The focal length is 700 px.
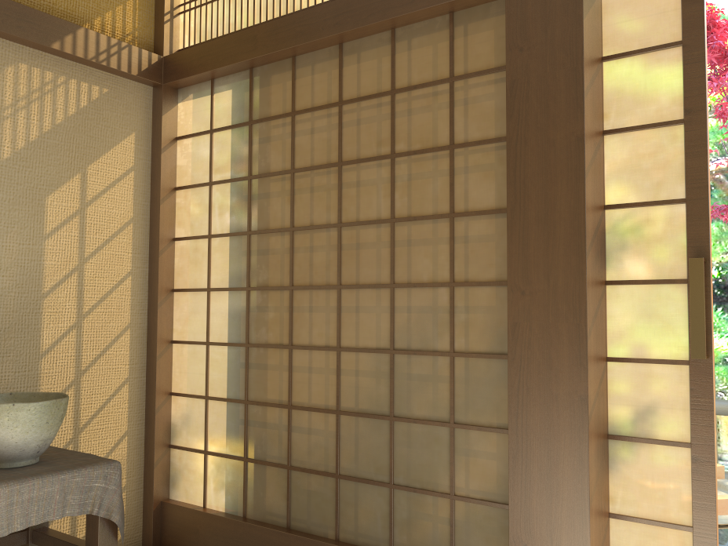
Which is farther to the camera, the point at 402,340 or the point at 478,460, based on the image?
the point at 402,340

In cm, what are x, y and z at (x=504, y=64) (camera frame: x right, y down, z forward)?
(49, -73, 243)

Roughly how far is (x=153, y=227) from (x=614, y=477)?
2309 mm

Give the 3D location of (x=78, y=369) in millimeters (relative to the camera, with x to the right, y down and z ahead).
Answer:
(-1253, 426, 3043)

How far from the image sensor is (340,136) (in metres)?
2.83

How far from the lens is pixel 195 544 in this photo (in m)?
3.14

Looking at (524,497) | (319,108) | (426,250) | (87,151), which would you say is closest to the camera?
(524,497)

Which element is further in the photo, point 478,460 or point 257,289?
point 257,289

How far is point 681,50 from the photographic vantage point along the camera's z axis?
2.20 m

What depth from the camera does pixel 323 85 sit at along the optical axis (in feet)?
9.51

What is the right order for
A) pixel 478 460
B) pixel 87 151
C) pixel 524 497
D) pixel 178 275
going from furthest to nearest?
pixel 178 275, pixel 87 151, pixel 478 460, pixel 524 497

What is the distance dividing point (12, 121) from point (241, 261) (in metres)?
1.09

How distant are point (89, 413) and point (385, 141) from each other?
177 cm

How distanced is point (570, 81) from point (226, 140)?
5.42ft

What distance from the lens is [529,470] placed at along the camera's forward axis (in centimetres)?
221

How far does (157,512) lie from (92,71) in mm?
2063

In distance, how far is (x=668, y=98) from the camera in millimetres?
2215

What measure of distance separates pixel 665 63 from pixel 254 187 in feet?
5.64

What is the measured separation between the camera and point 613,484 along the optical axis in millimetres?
2254

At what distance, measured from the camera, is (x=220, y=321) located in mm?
3189

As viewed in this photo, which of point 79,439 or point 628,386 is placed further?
point 79,439

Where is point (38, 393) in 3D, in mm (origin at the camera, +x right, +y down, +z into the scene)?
(-1203, 446, 2562)

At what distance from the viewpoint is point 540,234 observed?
7.30 ft
